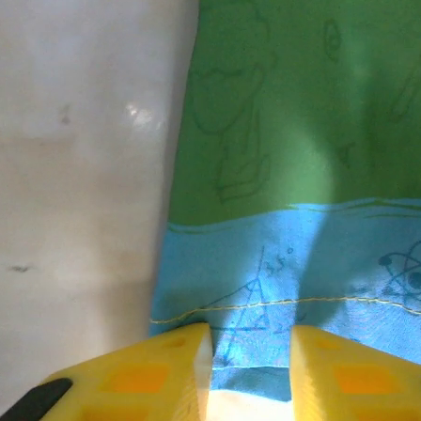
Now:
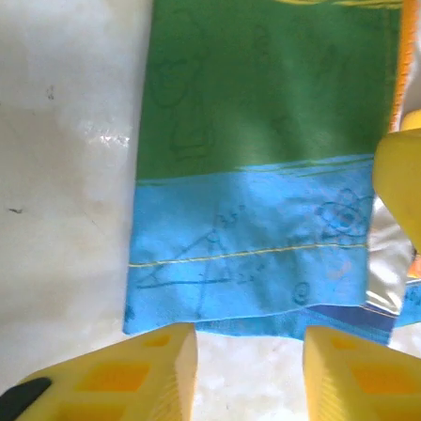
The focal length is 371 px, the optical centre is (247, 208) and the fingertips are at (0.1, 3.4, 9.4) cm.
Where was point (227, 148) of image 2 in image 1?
[281, 183]
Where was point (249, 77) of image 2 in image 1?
[316, 91]
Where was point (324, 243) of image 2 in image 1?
[386, 300]
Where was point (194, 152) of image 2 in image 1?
[241, 191]
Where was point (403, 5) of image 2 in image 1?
out of view
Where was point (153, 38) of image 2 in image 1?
[200, 38]
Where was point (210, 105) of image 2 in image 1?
[267, 130]
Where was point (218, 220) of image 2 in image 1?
[262, 267]
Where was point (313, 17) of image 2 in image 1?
[405, 9]
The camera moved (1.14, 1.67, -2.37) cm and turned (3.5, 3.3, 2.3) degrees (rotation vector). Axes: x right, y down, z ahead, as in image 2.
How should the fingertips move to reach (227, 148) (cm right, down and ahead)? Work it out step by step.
In image 1: (281, 183)
Lens distortion: small
Corrected for the turn = (281, 183) rotated by (-3.5, -3.3, -2.3) degrees = (259, 205)
Disparity in y = 205 − 148 = 57 px
Pixels from centre = 205 − 208 = -3 px
Depth = (focal length × move down − pixels from centre × move ahead) / disparity = (371 × 1.67 − (-3) × (-2.37)) / 57 = (619.57 − 7.11) / 57 = 612.46 / 57 = 10.7 cm
Right of the camera = (x − centre x) × depth / focal length = (227 − 247) × 10.7 / 371 = -0.6 cm
Down from the camera = (y − centre y) × depth / focal length = (148 − 208) × 10.7 / 371 = -1.7 cm
Offset = (right, down, depth) − fingertips = (-0.6, -1.7, 10.7) − (0.1, 3.4, 9.4) = (-0.7, -5.1, 1.3) cm
Between the fingers? no
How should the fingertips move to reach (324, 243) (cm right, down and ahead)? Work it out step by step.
In image 1: (386, 300)
Lens distortion: small
Corrected for the turn = (386, 300) rotated by (-3.5, -3.3, -2.3) degrees = (368, 317)
Disparity in y = 317 − 243 = 74 px
Pixels from centre = 317 − 208 = 109 px
Depth = (focal length × move down − pixels from centre × move ahead) / disparity = (371 × 1.67 − 109 × (-2.37)) / 74 = (619.57 − (-258.33)) / 74 = 877.9 / 74 = 11.9 cm
Right of the camera = (x − centre x) × depth / focal length = (324 − 247) × 11.9 / 371 = 2.5 cm
Down from the camera = (y − centre y) × depth / focal length = (243 − 208) × 11.9 / 371 = 1.1 cm
Offset = (right, down, depth) − fingertips = (2.5, 1.1, 11.9) − (0.1, 3.4, 9.4) = (2.4, -2.3, 2.5) cm
Between the fingers? no
